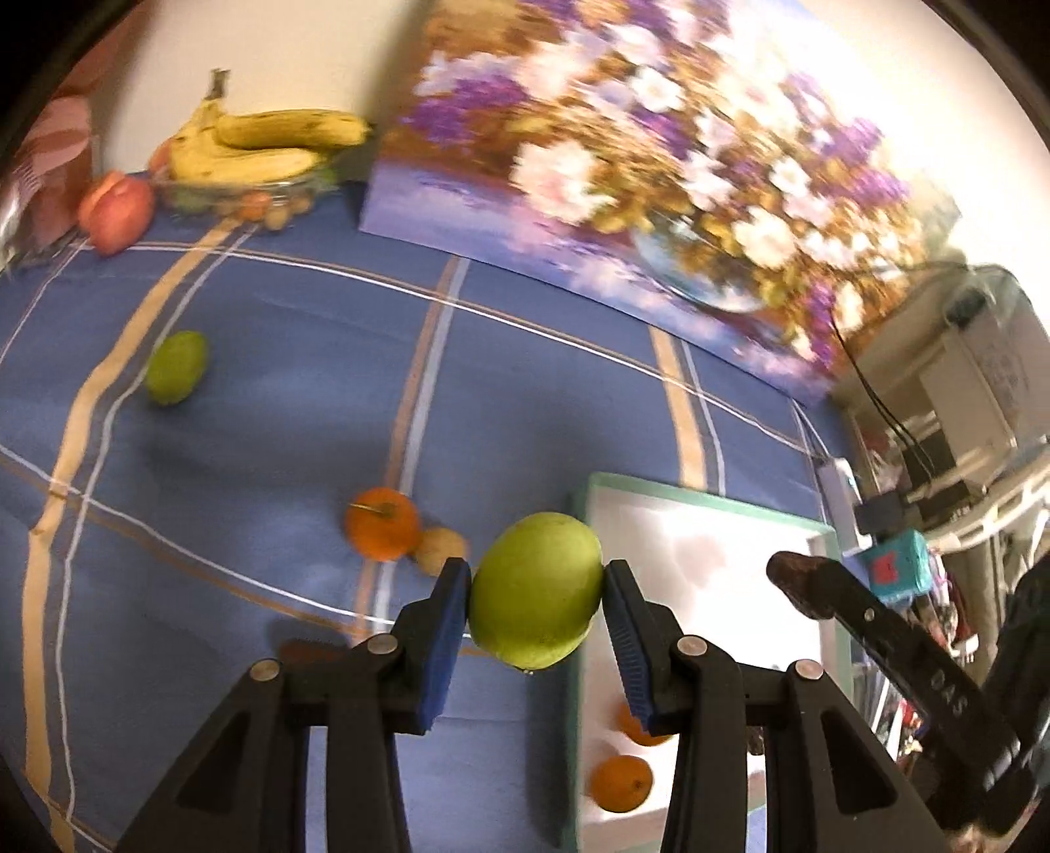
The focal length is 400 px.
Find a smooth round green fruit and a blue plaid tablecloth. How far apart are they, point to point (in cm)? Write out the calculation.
Smooth round green fruit: at (535, 591), depth ≈ 10.3 cm
Blue plaid tablecloth: at (263, 420), depth ≈ 19.2 cm
Gap in the image plane ≈ 16.4 cm
Depth gap = 19.2 - 10.3 = 8.9 cm
Total distance = sqrt(gap in the image plane^2 + depth gap^2) = sqrt(16.4^2 + 8.9^2) = 18.7 cm
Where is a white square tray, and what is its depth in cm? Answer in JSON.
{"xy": [696, 502], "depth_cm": 26.4}
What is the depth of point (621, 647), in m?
0.093
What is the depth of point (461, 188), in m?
0.270
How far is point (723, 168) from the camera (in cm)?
24.7
